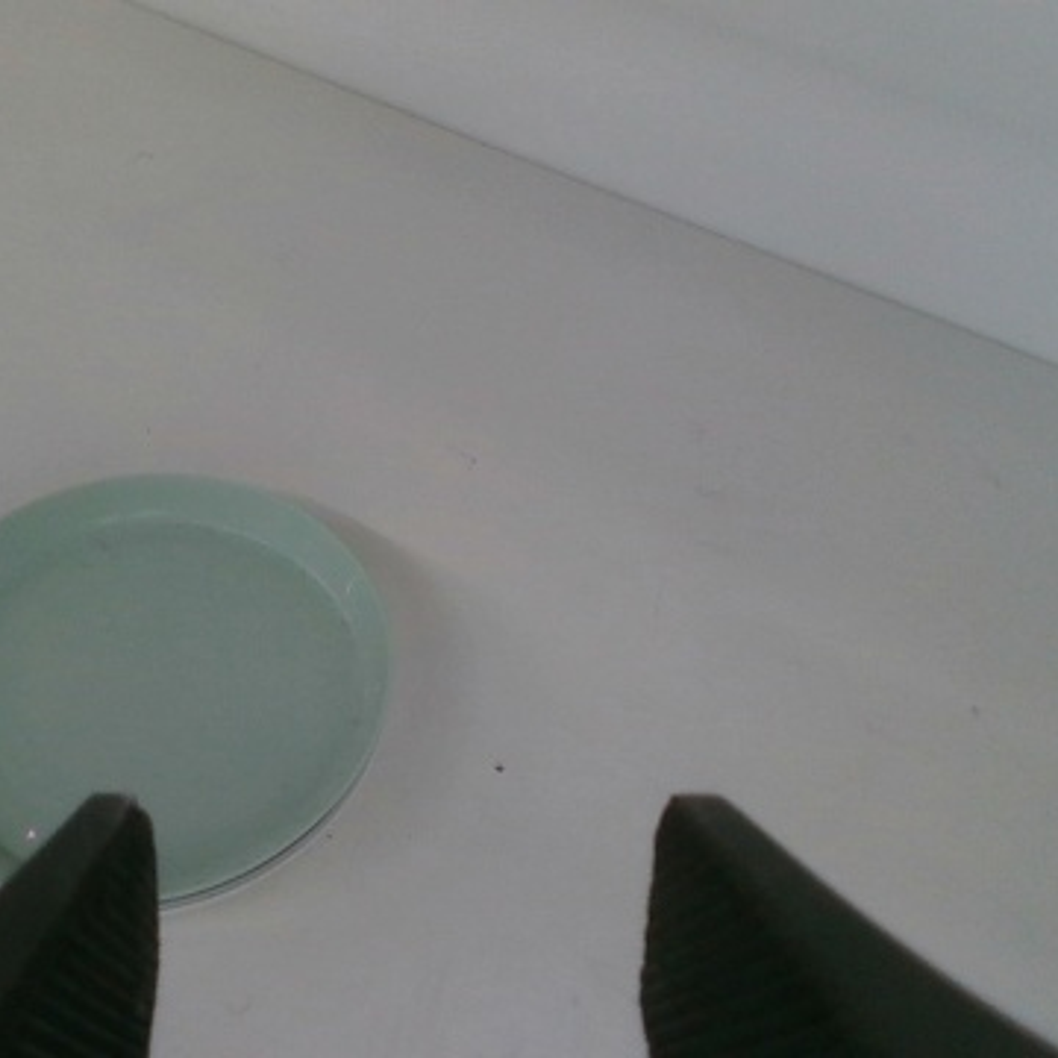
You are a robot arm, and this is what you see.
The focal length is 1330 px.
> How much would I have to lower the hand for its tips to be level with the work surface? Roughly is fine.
33 cm
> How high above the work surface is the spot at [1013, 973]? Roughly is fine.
0 cm
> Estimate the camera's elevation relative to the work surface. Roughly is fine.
44 cm
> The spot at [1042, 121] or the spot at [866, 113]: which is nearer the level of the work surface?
The spot at [866, 113]
